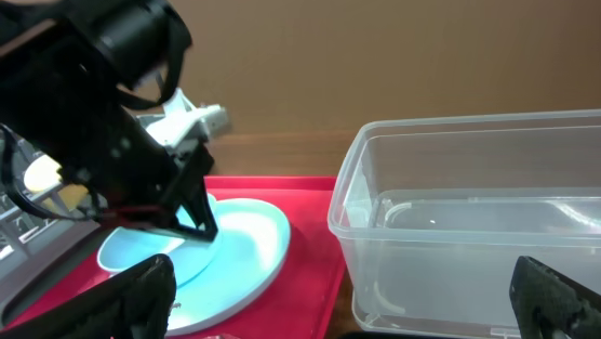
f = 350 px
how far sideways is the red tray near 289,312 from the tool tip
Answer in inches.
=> Left 1.8 in.
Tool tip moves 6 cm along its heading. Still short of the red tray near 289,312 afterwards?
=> Yep.
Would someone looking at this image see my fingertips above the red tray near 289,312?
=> Yep.
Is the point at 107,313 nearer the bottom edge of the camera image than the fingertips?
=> Yep.
